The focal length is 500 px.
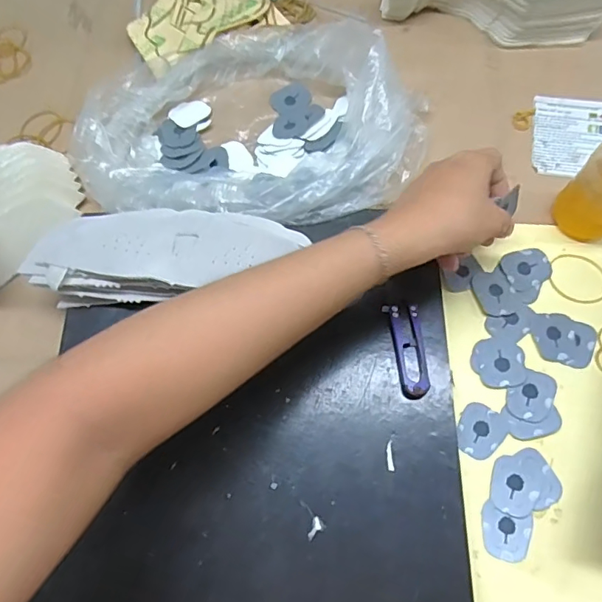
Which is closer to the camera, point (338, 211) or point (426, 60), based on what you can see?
point (338, 211)

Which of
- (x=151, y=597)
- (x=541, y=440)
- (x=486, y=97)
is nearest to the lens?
(x=151, y=597)

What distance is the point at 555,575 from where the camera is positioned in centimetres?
33.3

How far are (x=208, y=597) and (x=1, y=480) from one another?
0.593 feet

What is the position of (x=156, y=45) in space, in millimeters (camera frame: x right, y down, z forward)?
(-152, -267, 518)

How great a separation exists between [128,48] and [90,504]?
1.539 ft

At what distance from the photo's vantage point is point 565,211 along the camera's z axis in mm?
411

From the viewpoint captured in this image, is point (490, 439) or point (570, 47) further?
point (570, 47)

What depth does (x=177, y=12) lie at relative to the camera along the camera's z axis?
0.54 metres

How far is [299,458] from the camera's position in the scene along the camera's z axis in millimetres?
347

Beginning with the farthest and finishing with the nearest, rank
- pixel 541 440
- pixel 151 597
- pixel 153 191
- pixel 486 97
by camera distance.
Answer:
pixel 486 97 → pixel 153 191 → pixel 541 440 → pixel 151 597

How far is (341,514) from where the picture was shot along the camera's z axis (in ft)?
1.09

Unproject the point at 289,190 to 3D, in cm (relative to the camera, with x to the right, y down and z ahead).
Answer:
(-0.9, -9.1, 40.6)

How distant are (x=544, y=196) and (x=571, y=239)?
0.156ft

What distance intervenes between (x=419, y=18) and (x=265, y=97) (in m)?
0.19

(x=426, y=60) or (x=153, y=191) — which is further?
(x=426, y=60)

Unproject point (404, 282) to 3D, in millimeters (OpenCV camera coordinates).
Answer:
(80, -15, 385)

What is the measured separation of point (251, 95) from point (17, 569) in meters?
0.44

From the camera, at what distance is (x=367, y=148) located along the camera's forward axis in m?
0.41

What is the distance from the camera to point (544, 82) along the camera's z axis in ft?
1.58

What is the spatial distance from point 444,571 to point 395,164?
311 mm

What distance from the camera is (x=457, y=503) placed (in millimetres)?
334

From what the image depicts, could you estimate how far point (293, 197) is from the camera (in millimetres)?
401
